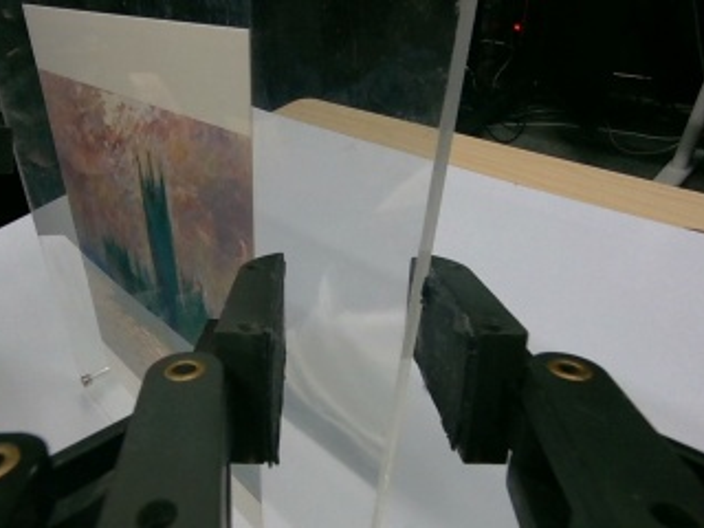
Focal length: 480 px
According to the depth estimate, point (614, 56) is 1866 mm from the camera.
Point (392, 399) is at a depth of 90 mm.
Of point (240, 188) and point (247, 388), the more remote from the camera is point (240, 188).
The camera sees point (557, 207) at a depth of 436 mm.
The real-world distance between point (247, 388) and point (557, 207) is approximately 422 mm.
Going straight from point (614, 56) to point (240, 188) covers 2161 mm.
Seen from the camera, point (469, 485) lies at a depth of 259 mm.
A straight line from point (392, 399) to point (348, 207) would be 37 mm long.
